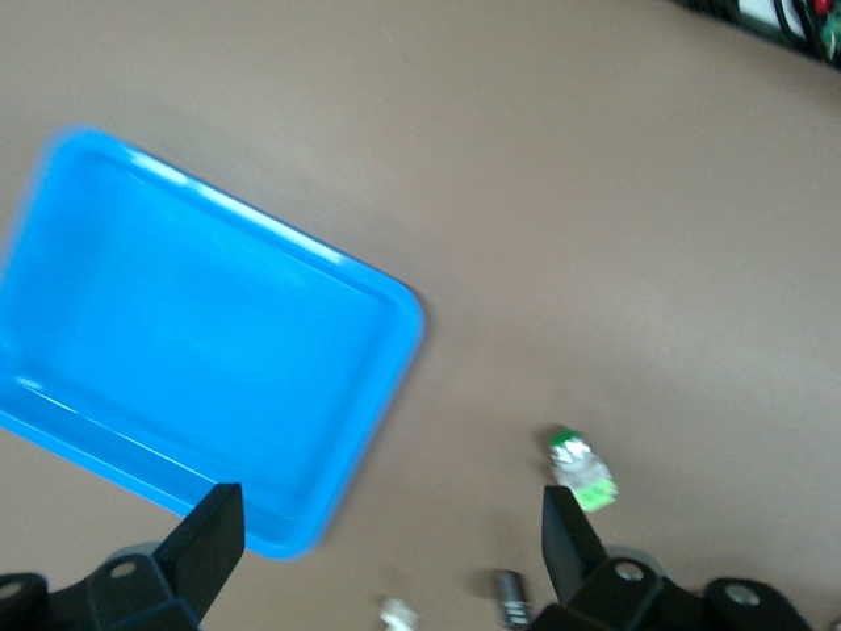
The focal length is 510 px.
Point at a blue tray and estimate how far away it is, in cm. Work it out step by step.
Position in the image: (197, 355)
Edges: (114, 483), (253, 209)
Apparent span = √((253 - 114)² + (483 - 209)²) = 307 px
Physical span ≈ 26.3 cm
Distance = focal length × physical span / apparent span = 510 × 26.3 / 307 = 43.7 cm
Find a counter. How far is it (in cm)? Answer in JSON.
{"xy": [630, 197], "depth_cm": 42.1}
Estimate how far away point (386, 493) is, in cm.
45.6
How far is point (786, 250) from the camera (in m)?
0.42
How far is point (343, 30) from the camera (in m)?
0.41
